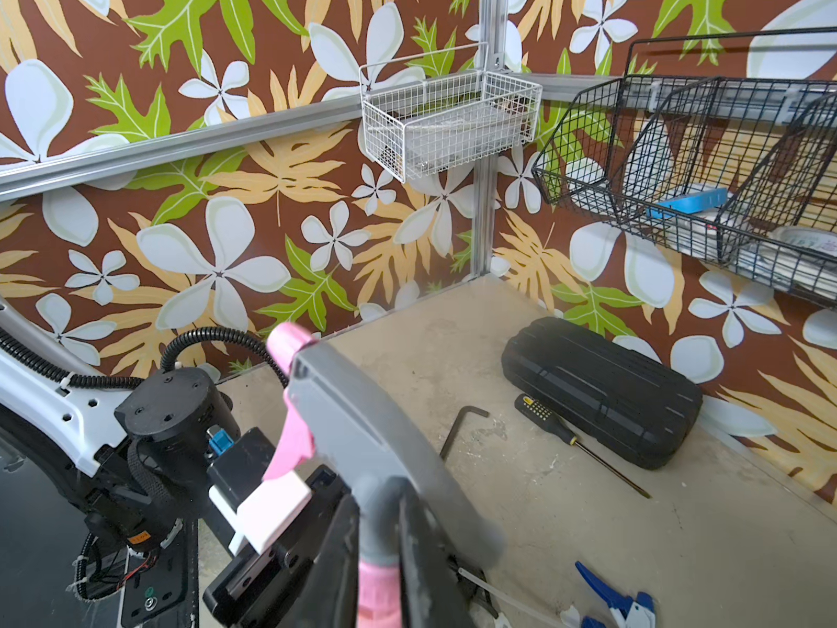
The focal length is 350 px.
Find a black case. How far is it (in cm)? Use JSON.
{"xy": [616, 393], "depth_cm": 49.1}
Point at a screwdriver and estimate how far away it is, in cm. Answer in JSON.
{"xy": [532, 408], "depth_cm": 54.3}
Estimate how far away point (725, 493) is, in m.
0.441
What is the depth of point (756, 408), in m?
0.477
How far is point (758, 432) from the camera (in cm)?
48.2
